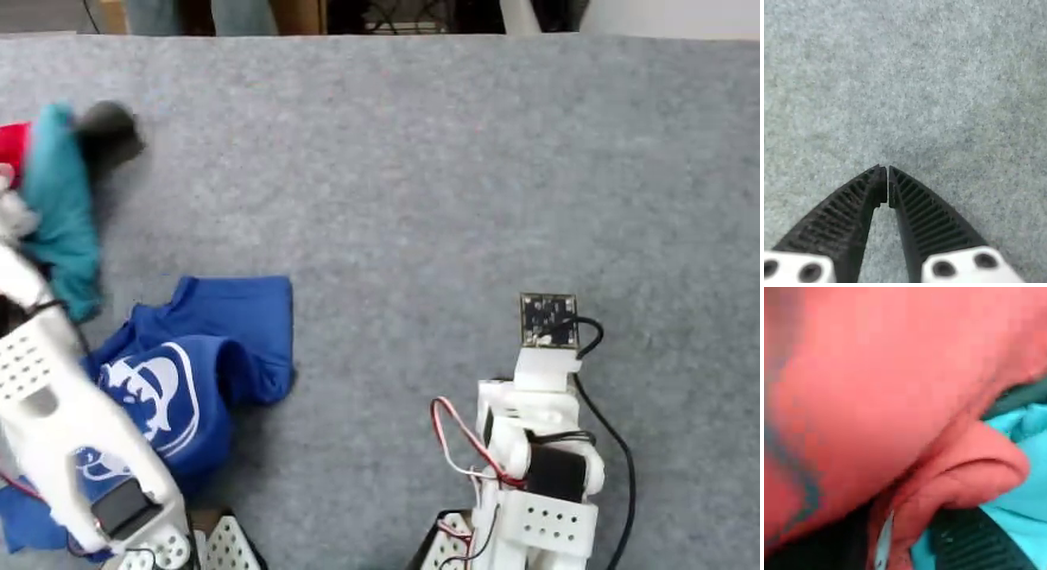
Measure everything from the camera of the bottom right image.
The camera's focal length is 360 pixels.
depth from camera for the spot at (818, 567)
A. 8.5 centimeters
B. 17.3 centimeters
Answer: A.
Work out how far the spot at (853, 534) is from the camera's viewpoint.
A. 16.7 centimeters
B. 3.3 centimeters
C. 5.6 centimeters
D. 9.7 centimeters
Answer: D.
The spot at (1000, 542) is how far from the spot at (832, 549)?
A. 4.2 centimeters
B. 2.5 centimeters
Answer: A.
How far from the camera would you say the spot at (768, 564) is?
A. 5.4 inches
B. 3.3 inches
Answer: B.
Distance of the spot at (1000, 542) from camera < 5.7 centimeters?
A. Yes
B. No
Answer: B.
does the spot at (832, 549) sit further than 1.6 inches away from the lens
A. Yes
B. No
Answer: A.
